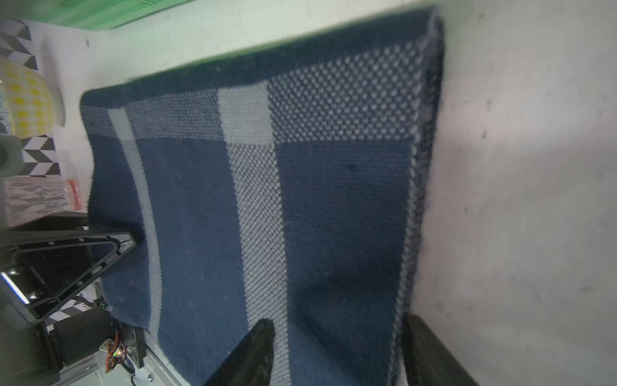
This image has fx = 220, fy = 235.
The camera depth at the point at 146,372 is 30.5 cm.
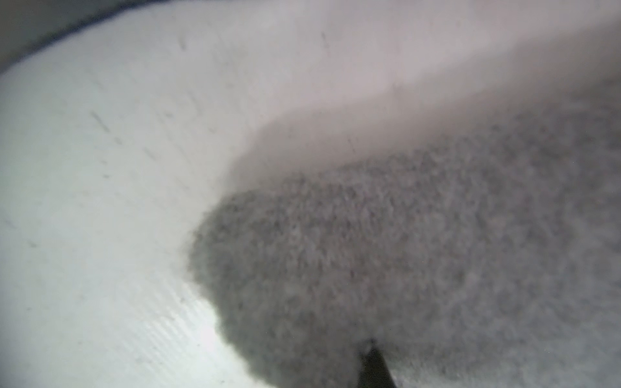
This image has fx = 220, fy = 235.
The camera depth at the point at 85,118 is 6.5 cm.
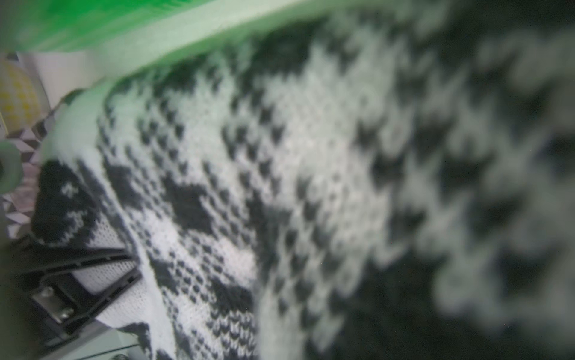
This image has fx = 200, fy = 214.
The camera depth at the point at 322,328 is 6.3 cm.
